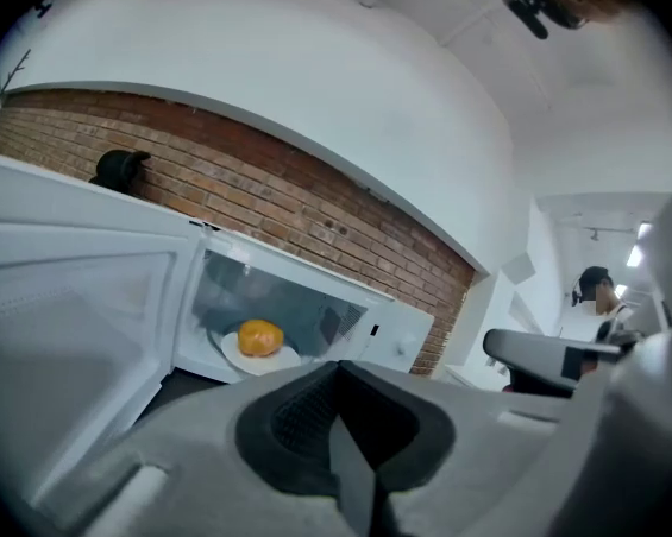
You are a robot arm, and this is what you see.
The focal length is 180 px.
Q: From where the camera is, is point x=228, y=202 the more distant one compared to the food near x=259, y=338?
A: yes
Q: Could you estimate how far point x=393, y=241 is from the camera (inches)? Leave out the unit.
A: 34.9
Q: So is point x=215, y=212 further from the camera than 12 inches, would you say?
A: yes
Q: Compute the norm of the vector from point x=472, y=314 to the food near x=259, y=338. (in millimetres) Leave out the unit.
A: 1341
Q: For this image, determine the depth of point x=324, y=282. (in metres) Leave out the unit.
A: 0.284
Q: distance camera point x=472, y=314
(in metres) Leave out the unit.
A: 1.044
